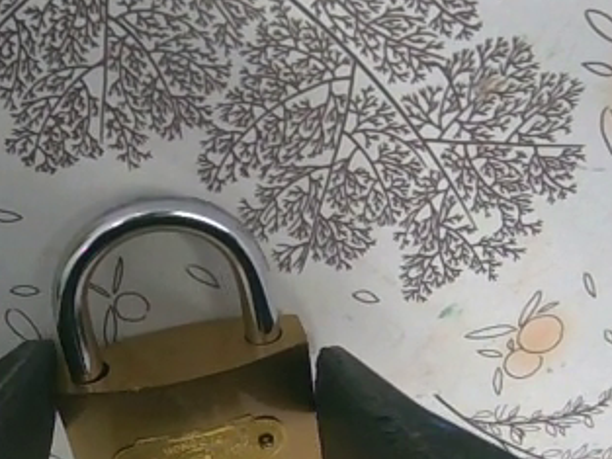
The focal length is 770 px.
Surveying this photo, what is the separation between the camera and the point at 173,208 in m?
0.135

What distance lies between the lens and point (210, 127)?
13.1 cm

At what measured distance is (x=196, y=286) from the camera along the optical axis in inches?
5.68

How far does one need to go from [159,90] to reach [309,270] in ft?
0.149

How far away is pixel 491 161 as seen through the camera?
14.7 cm

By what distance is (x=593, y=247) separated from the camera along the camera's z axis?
0.161 m

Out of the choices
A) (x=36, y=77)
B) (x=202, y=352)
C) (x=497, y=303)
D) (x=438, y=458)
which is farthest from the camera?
(x=497, y=303)

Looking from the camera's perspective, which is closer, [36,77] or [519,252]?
[36,77]

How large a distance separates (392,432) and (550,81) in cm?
7.4

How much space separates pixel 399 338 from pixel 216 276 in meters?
0.042

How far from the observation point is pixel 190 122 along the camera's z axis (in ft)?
0.426

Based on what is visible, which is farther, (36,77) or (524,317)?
(524,317)

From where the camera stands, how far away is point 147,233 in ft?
0.443

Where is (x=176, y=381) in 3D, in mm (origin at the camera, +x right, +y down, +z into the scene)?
(-24, 28, 137)

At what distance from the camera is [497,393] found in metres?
0.174

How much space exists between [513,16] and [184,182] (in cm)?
6.2

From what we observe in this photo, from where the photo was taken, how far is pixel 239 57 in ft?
0.417

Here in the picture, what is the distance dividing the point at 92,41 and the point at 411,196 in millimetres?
64

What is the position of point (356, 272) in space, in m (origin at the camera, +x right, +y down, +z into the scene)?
(0.009, 0.008, 0.151)

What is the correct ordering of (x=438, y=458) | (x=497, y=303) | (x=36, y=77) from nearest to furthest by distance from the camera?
(x=438, y=458) < (x=36, y=77) < (x=497, y=303)

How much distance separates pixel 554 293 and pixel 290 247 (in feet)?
0.189

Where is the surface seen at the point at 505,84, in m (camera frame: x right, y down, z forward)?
(0.034, -0.025, 0.141)

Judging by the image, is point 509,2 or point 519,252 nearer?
point 509,2
